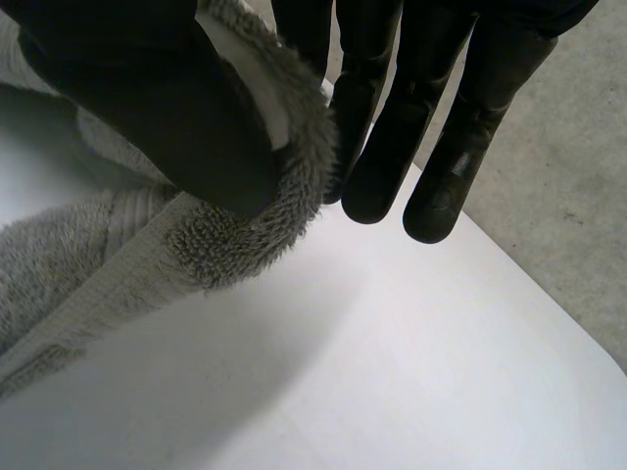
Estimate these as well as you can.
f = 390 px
Guess how far the spot at pixel <560, 190> is from the lens. I need it in mm. Answer in JSON. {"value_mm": 575}
What is the distance between the camera and the spot at pixel <624, 118> in mm? Answer in JSON. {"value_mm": 517}
I'd like the distance from the camera to the spot at pixel <532, 176>. I need it in mm. Answer in JSON. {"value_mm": 589}
what is distance of the spot at pixel <545, 248> to the camera
I need it in mm. Answer in JSON. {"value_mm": 606}
